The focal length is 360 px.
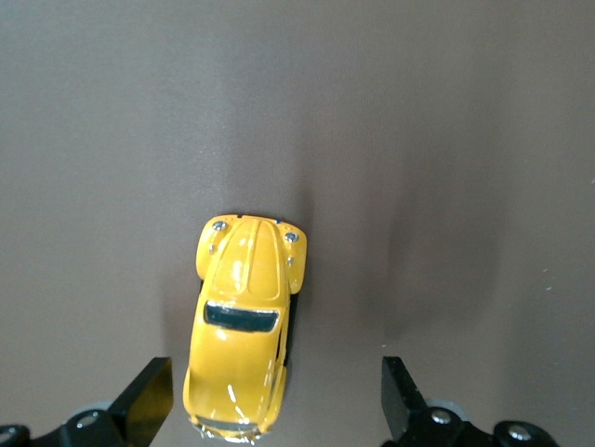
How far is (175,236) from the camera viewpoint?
16.9cm

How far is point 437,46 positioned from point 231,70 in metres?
0.092

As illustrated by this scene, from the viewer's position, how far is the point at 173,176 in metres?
0.164

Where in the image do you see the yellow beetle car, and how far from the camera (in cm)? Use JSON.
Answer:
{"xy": [242, 316], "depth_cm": 14.5}

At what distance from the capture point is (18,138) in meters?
0.159

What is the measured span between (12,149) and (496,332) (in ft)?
0.804

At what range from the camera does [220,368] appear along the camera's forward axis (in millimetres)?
144

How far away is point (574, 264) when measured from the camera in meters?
0.175

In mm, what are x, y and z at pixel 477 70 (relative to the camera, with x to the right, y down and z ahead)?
(79, -70, 160)

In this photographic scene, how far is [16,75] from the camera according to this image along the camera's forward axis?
0.510 feet

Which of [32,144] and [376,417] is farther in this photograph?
[376,417]

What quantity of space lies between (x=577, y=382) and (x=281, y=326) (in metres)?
0.161

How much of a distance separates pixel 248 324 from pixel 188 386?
0.037 meters

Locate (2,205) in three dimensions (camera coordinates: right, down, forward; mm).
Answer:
(-137, -10, 164)

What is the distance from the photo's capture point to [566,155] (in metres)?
0.167

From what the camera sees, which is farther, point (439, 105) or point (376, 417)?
point (376, 417)

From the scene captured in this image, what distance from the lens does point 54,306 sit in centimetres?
17.2
